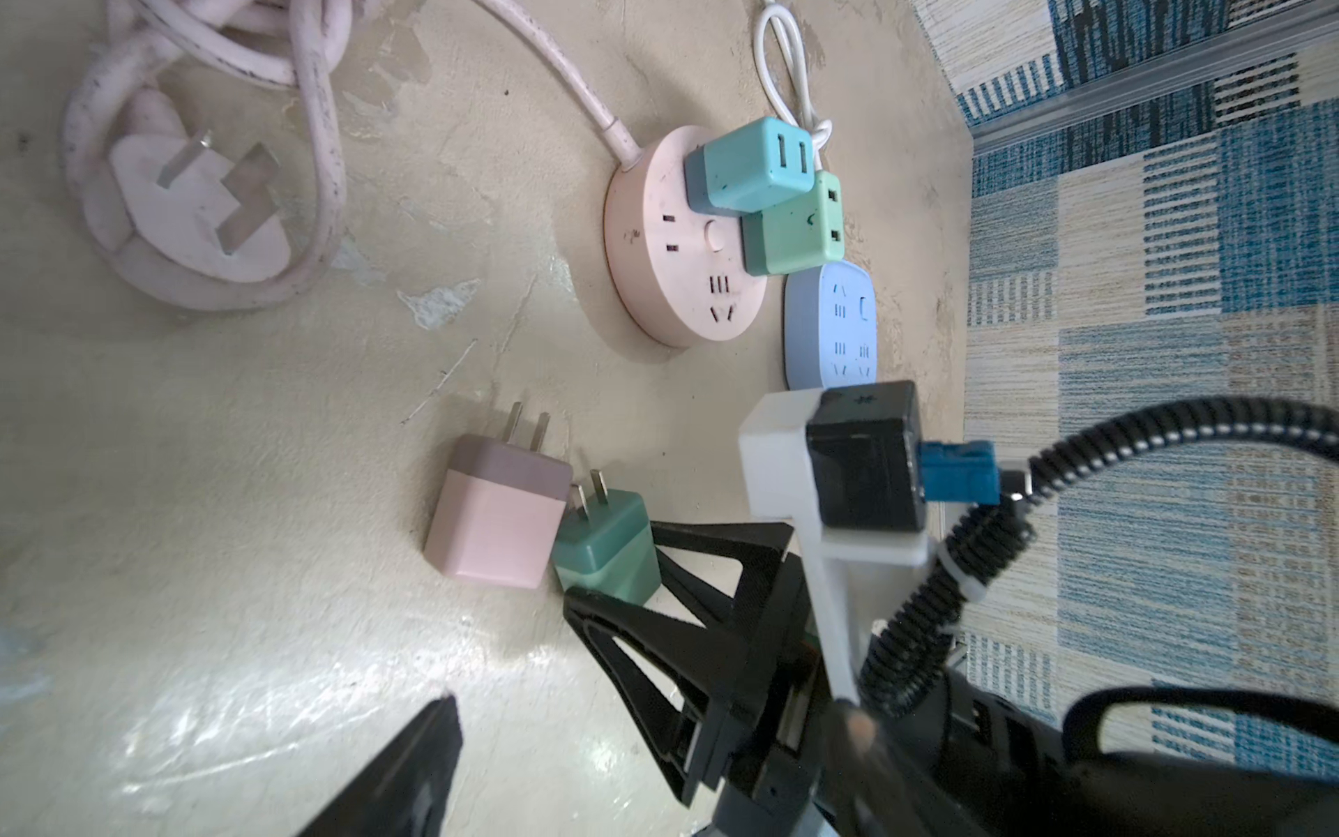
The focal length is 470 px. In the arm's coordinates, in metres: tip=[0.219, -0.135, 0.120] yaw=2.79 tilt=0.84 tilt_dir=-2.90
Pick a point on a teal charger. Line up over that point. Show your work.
Teal charger: pixel (750, 169)
Where the gripper would land: (464, 560)
Error right in the image ≈ 0.108 m
Error up in the image ≈ 0.140 m
Image right, in the arm's axes = (cos(yaw), sin(yaw)) = (cos(2.79), sin(2.79)) = (-0.939, 0.344)
Image up, in the arm's axes = (-sin(yaw), cos(yaw)) = (-0.344, -0.939)
Move = error right × image right + error up × image up = 0.108 × (-0.939, 0.344) + 0.140 × (-0.344, -0.939) = (-0.150, -0.094) m
New position = tip + move = (0.219, -0.135) + (-0.150, -0.094) = (0.069, -0.229) m
Distance to move = √((-0.150)² + (-0.094)²) = 0.177 m
Already lined up (within 0.02 m)? 0.177 ≥ 0.02, so no
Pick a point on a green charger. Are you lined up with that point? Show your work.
Green charger: pixel (602, 547)
Where the gripper would land: (464, 560)
Error right in the image ≈ 0.055 m
Error up in the image ≈ -0.008 m (measured in the arm's xy plane; from this camera angle, the point appears above the landing spot)
Image right, in the arm's axes = (cos(yaw), sin(yaw)) = (cos(2.79), sin(2.79)) = (-0.939, 0.344)
Image up, in the arm's axes = (-sin(yaw), cos(yaw)) = (-0.344, -0.939)
Move = error right × image right + error up × image up = 0.055 × (-0.939, 0.344) + (-0.008) × (-0.344, -0.939) = (-0.049, 0.026) m
New position = tip + move = (0.219, -0.135) + (-0.049, 0.026) = (0.170, -0.109) m
Distance to move = √((-0.049)² + 0.026²) = 0.055 m
Lined up (within 0.02 m)? 0.055 ≥ 0.02, so no
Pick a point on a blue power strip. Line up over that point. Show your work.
Blue power strip: pixel (830, 294)
Where the gripper would land: (464, 560)
Error right in the image ≈ 0.257 m
Error up in the image ≈ 0.115 m
Image right, in the arm's axes = (cos(yaw), sin(yaw)) = (cos(2.79), sin(2.79)) = (-0.939, 0.344)
Image up, in the arm's axes = (-sin(yaw), cos(yaw)) = (-0.344, -0.939)
Move = error right × image right + error up × image up = 0.257 × (-0.939, 0.344) + 0.115 × (-0.344, -0.939) = (-0.281, -0.020) m
New position = tip + move = (0.219, -0.135) + (-0.281, -0.020) = (-0.062, -0.155) m
Distance to move = √((-0.281)² + (-0.020)²) = 0.282 m
Already lined up (within 0.02 m)? 0.282 ≥ 0.02, so no
